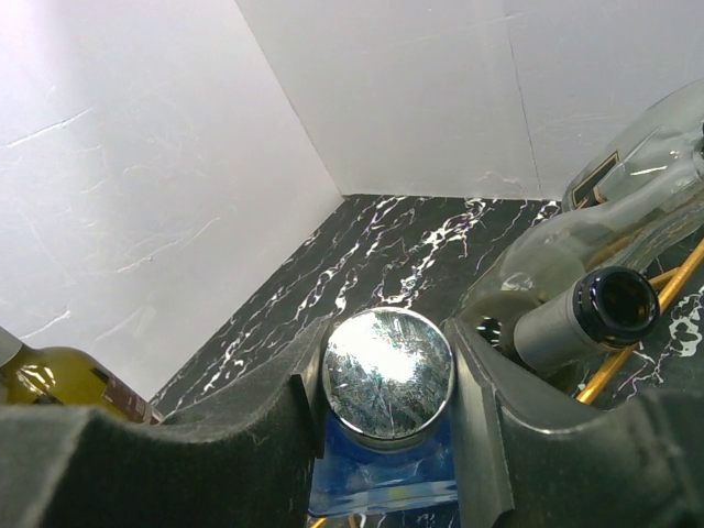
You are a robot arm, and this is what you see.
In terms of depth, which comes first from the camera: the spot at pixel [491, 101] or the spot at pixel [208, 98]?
The spot at pixel [491, 101].

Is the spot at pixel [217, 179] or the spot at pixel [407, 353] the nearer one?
The spot at pixel [407, 353].

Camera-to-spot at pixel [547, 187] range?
About 59.1 centimetres.

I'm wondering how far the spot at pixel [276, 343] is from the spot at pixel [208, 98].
About 37.5 centimetres.

